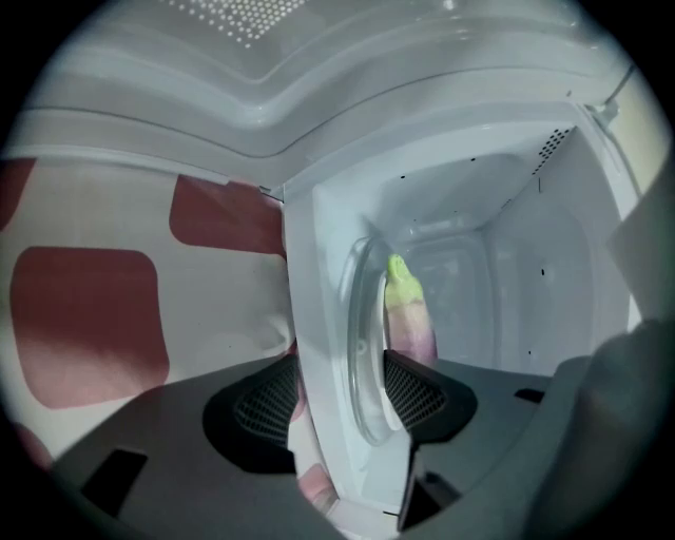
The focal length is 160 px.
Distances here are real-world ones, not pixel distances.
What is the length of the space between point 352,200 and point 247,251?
0.292 feet

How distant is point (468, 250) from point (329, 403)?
1.006 feet

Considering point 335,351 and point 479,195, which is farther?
point 479,195

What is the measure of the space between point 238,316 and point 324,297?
57mm

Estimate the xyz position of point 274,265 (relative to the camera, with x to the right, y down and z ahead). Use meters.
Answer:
(-0.051, -0.006, 0.120)

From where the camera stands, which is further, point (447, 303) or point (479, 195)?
point (447, 303)

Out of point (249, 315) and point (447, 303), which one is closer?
point (249, 315)

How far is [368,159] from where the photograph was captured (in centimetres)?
7.8

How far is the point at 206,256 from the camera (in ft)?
0.256

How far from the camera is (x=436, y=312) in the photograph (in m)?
0.271

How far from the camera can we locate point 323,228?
100 millimetres

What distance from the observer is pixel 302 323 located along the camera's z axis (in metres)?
0.100

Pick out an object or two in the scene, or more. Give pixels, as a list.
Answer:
- purple eggplant [410, 315]

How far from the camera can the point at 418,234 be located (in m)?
0.253

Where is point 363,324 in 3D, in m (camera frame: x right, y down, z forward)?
(0.016, 0.035, 0.104)

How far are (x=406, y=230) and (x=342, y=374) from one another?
227mm

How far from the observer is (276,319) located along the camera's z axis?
11.3 cm

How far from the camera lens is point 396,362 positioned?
80 mm
